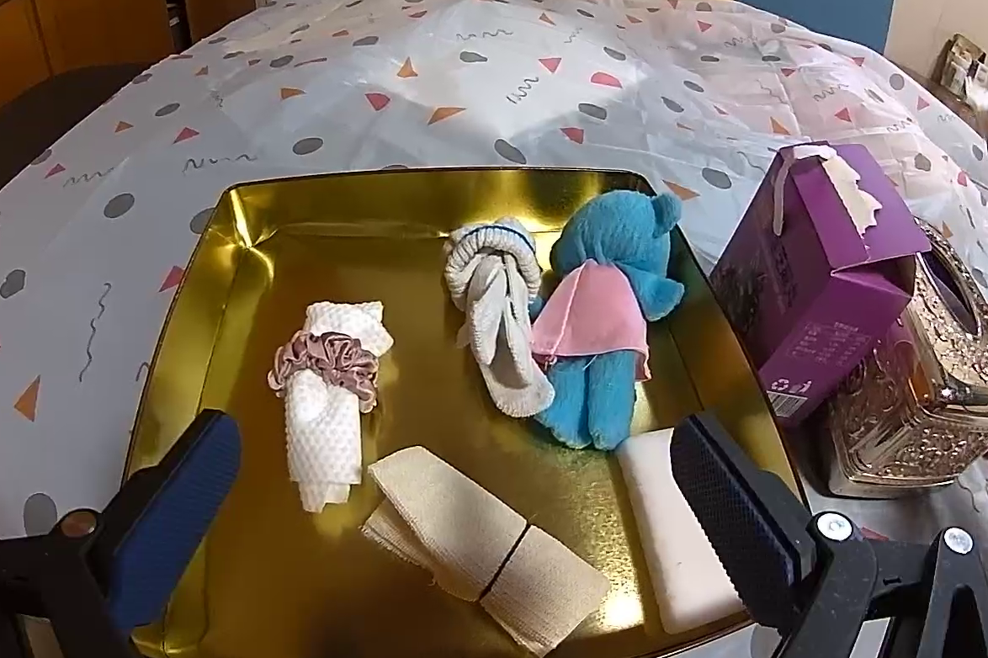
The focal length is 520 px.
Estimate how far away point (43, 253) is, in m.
0.334
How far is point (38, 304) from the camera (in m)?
0.294
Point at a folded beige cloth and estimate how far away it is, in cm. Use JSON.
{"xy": [484, 549], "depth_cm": 17.5}
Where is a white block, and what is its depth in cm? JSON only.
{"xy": [677, 540], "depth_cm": 18.1}
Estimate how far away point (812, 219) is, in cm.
19.9
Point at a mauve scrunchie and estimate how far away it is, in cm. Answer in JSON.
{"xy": [329, 358], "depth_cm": 22.8}
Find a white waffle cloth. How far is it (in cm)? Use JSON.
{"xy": [325, 430], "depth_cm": 21.2}
